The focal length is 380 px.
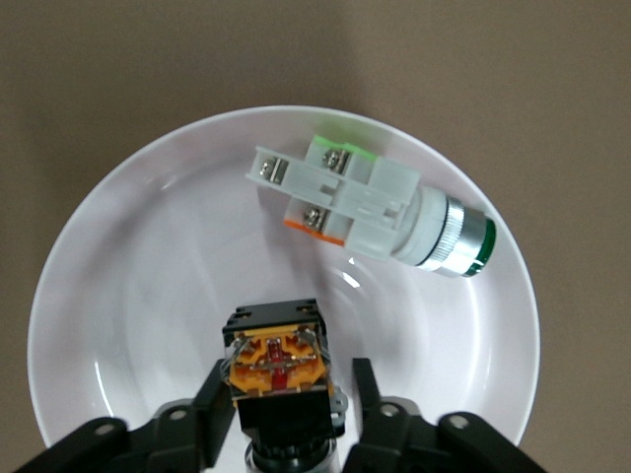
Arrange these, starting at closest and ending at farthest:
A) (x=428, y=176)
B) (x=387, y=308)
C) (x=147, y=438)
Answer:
(x=147, y=438) → (x=428, y=176) → (x=387, y=308)

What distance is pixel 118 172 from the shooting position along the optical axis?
126mm

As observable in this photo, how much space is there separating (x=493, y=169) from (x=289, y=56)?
0.09 m

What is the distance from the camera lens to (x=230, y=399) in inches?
5.65

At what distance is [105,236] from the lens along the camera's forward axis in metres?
0.14

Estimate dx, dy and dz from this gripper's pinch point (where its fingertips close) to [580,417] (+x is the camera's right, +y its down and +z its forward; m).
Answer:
(0.127, 0.020, 0.004)

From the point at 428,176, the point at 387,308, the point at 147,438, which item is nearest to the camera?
the point at 147,438

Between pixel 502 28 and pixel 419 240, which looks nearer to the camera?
pixel 419 240

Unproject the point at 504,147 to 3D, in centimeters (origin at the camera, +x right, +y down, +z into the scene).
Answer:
(7.4, -3.6, 15.1)

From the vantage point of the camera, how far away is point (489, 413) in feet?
0.51

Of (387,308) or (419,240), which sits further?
(387,308)

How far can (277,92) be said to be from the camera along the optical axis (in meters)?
0.14

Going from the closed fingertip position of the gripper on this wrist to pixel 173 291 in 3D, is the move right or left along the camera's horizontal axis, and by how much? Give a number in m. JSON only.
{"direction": "left", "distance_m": 0.046}

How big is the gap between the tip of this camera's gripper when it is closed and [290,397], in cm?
4.2

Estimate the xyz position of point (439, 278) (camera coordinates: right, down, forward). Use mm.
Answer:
(48, 16, 152)

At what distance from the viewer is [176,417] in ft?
0.37

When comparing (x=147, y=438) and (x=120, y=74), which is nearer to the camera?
(x=147, y=438)

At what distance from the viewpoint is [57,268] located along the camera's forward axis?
5.17 inches

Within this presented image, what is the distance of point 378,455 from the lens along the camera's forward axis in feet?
0.29

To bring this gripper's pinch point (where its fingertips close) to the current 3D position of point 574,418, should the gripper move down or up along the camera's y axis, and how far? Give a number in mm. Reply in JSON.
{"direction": "down", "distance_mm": 20}

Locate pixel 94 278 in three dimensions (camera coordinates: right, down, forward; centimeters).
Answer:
(-8.3, 1.5, 14.1)

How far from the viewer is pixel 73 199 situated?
0.473 feet

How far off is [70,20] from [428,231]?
14.7cm

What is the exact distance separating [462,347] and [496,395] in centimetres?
2.3

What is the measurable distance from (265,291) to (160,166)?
0.198ft

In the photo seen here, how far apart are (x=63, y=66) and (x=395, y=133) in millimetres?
123

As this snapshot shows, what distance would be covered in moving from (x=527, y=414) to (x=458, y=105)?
121 millimetres
